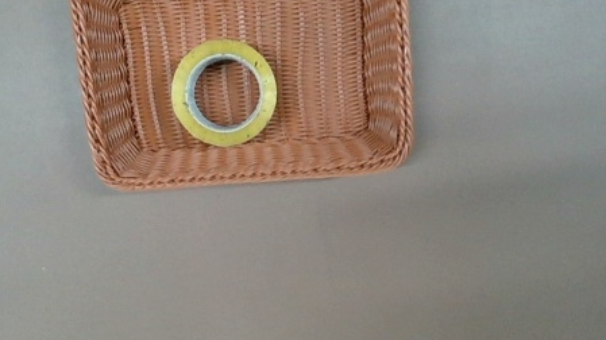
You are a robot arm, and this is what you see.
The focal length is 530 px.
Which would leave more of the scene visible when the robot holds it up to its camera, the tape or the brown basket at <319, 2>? The tape
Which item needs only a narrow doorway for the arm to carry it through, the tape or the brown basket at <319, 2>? The tape
